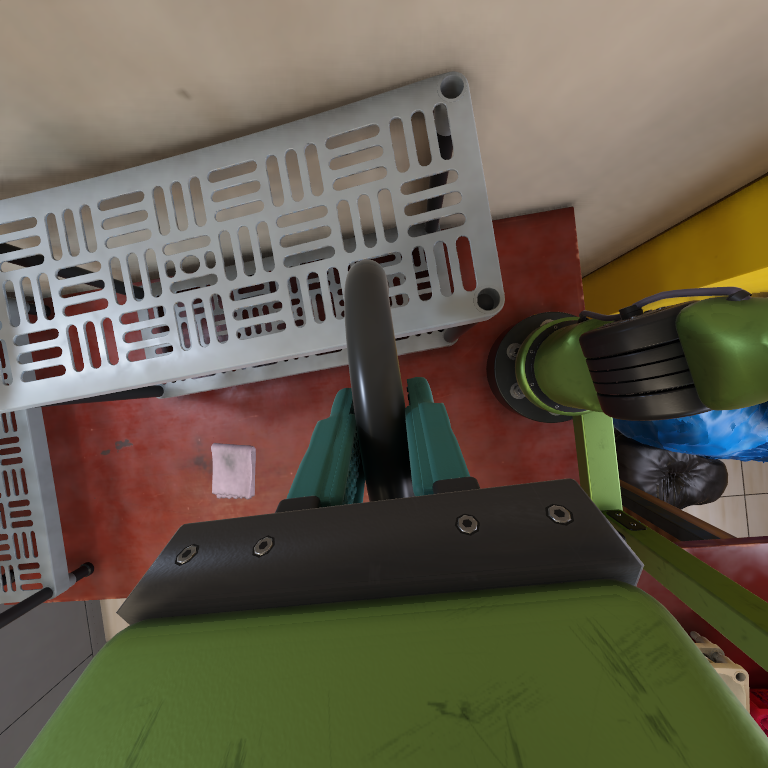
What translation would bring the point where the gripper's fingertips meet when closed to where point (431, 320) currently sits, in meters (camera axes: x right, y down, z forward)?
(0.040, -0.066, 0.084)

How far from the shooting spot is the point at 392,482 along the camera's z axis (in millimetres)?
114

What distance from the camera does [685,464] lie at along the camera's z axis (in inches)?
40.49

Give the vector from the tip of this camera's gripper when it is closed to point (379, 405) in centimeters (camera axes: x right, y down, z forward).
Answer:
(-0.3, -0.3, -4.0)

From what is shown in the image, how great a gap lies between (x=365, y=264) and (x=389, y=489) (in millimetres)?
110

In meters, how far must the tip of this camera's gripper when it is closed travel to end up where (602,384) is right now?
0.225

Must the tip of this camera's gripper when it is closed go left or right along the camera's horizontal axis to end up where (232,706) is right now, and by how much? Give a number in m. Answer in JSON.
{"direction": "left", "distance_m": 0.021}

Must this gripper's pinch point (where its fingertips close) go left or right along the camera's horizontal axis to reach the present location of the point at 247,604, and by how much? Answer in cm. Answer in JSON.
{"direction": "left", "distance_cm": 2.6}

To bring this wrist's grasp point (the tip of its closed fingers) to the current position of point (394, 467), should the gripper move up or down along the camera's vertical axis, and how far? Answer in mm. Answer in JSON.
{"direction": "down", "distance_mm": 22}

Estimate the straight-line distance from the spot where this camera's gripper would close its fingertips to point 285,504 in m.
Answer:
0.082

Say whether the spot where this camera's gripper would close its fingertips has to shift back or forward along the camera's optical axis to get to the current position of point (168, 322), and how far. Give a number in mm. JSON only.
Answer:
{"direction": "forward", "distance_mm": 112}

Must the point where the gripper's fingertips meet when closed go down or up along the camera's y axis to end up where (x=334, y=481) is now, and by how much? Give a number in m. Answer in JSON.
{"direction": "down", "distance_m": 0.019}

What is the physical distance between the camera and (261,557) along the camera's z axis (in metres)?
0.057

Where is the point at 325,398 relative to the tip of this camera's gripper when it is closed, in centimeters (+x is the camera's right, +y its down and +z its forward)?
(-10.6, 1.5, 35.0)

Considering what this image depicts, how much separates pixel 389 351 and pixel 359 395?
23mm

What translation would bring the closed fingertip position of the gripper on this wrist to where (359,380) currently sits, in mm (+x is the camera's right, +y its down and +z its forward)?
(-11, -13, -36)

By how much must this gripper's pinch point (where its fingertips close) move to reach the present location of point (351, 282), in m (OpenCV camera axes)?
(-0.017, -0.061, -0.017)

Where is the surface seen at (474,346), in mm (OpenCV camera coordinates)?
(155, -64, 476)

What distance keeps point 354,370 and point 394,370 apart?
0.056 ft

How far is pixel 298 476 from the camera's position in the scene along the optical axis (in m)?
0.092
